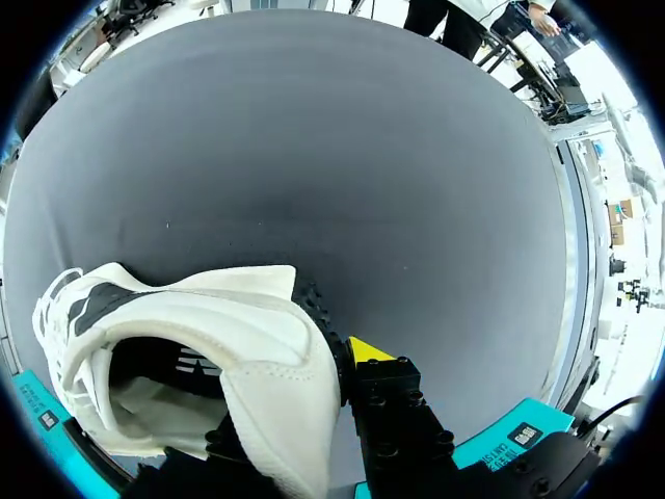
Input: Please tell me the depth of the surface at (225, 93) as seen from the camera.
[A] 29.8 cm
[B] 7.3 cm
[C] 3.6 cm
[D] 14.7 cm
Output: [D]
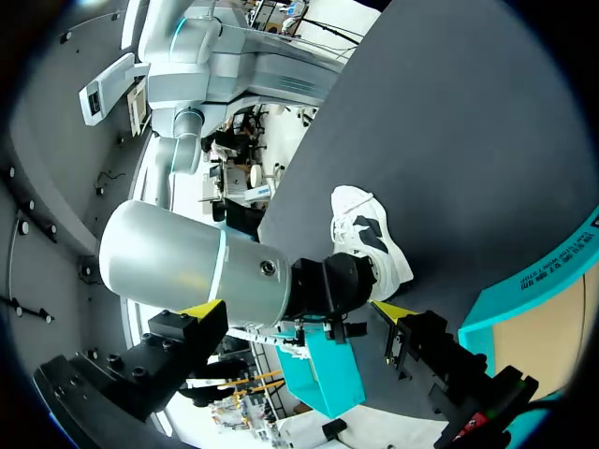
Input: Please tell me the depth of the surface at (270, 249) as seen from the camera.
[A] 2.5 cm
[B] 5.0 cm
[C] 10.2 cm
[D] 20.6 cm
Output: [D]
